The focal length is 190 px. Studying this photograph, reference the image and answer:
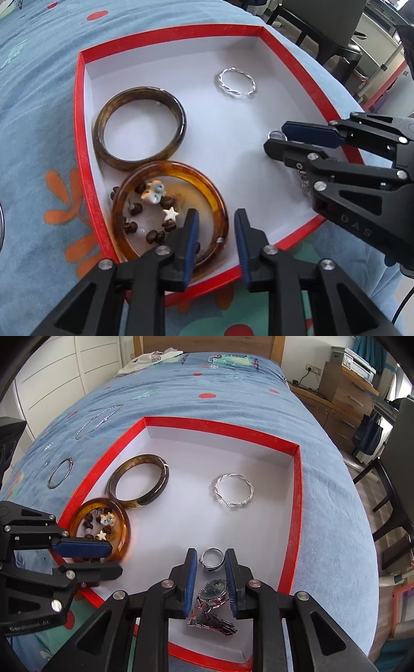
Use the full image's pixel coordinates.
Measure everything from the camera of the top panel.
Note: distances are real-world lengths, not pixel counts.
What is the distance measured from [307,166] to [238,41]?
16.8 centimetres

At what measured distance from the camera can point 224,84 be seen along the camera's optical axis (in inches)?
6.75

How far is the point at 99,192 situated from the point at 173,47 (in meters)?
0.15

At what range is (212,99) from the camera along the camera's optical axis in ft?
0.54

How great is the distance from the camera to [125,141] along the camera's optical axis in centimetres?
13.8

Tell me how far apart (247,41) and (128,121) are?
164mm

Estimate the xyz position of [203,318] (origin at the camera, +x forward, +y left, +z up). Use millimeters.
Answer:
(97, 4, -99)

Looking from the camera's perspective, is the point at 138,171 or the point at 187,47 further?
the point at 187,47

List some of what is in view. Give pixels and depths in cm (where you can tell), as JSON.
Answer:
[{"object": "red-rimmed white tray", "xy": [78, 104], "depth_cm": 10.7}, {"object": "grey chair", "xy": [322, 8]}, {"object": "twisted silver hoop", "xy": [237, 82]}, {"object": "dark bangle", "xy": [138, 127]}, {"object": "amber bangle", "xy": [169, 212]}, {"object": "beaded bracelet", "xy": [153, 203]}]

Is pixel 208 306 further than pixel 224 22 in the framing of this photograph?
No

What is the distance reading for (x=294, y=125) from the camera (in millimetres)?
147

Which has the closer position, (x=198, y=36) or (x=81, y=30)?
(x=198, y=36)

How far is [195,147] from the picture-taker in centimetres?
14.5

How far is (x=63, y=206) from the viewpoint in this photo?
0.353ft

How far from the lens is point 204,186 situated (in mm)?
127

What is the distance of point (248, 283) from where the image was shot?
0.217 ft

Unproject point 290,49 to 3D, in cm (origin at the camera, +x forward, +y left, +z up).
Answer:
(24.0, -13.2, 18.8)
